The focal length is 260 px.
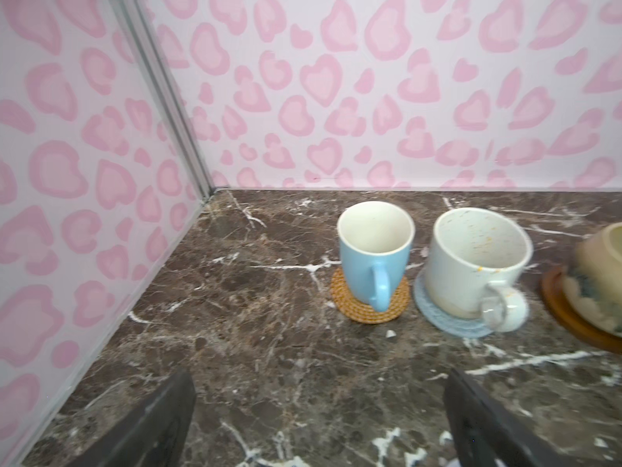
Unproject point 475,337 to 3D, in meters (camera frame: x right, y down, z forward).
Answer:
(0.191, 0.113, 0.297)

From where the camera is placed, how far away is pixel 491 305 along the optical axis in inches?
9.73

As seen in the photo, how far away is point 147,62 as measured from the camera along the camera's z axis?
459 mm

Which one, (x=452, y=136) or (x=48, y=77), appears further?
(x=452, y=136)

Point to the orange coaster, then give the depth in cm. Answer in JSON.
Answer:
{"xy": [360, 314], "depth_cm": 33.2}

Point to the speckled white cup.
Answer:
[475, 259]

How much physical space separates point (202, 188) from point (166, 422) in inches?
23.47

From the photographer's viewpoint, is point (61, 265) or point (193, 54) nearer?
point (61, 265)

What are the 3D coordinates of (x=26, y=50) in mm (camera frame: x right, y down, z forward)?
(-338, -204, 318)

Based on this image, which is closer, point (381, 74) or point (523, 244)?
point (523, 244)

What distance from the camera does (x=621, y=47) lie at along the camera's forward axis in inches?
14.09

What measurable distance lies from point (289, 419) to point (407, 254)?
19.9 centimetres

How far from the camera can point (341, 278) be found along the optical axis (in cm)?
37.6

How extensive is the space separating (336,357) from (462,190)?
0.384 m

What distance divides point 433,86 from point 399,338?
37.8 cm

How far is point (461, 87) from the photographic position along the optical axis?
1.386 ft

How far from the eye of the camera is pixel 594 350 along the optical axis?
27.3cm

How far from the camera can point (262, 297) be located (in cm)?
37.4

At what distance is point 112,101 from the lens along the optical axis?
42.3 centimetres
